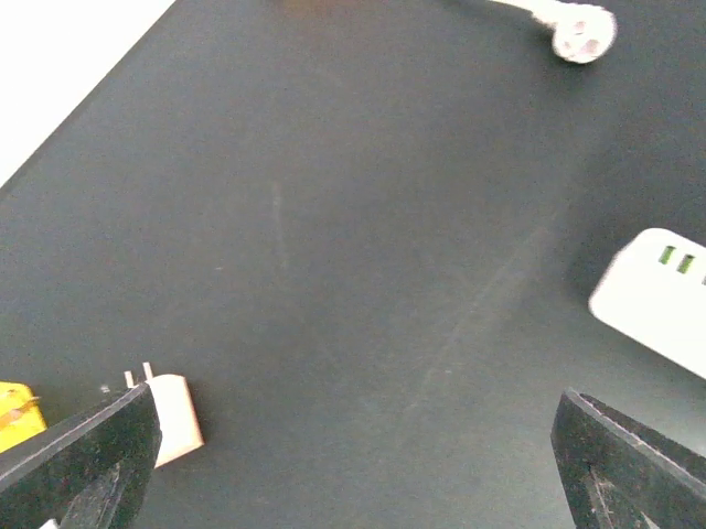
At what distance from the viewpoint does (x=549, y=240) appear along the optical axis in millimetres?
260

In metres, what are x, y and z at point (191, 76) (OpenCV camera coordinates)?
(-0.135, -0.159, 0.357)

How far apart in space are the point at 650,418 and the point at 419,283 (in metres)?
0.138

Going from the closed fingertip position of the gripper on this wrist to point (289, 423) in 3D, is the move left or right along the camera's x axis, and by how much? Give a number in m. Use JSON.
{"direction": "left", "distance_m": 0.038}

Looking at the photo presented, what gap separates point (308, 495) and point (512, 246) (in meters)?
0.185

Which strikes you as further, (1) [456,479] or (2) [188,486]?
(2) [188,486]

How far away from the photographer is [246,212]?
0.303 meters

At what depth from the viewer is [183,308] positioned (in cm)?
28.6

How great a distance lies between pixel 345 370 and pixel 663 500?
7.89 inches

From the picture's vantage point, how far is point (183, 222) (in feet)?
1.015

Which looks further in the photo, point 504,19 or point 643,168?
point 504,19

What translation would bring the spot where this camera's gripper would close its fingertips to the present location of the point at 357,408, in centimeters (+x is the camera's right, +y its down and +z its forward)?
(0.2, 4.7, 15.0)

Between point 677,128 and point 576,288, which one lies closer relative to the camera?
point 576,288

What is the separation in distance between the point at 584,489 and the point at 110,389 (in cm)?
28.1

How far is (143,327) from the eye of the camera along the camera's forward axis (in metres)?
0.286

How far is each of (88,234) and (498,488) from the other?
0.321 m

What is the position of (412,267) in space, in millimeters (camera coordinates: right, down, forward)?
(36, 0, 269)

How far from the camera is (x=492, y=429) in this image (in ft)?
0.757

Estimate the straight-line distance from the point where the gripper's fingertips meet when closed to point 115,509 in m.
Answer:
0.050

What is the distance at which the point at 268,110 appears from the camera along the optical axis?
330mm

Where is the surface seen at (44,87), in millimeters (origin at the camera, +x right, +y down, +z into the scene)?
(-257, -150, 356)

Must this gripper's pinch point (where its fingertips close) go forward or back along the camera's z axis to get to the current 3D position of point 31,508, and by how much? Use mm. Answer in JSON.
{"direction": "back", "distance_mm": 36}

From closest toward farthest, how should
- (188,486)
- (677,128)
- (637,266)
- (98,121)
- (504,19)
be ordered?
1. (637,266)
2. (188,486)
3. (677,128)
4. (504,19)
5. (98,121)

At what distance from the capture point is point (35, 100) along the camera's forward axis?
355 millimetres

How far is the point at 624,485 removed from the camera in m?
0.070

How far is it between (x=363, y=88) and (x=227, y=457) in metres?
0.267

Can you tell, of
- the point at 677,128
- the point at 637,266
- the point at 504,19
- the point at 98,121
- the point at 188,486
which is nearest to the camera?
the point at 637,266
